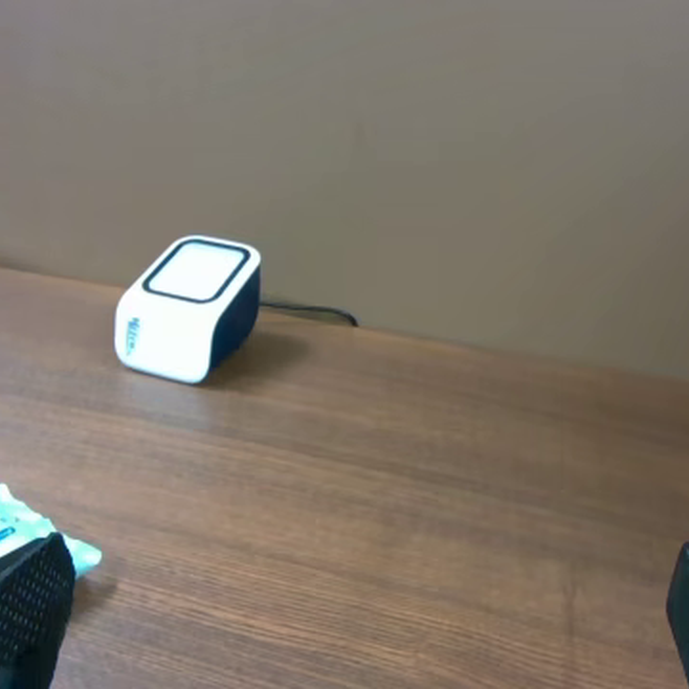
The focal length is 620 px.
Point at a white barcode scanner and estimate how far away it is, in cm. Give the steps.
Position in the image: (188, 307)
Opposite edges: (127, 291), (253, 323)
Span in pixels = √((253 - 127)² + (323 - 291)²) = 130 px
True span ≈ 10.9 cm
Depth = focal length × true span / span in pixels = 620 × 10.9 / 130 = 52.0 cm
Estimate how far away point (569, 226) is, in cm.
57.1
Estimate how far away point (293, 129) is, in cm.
58.1
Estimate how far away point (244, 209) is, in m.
0.626
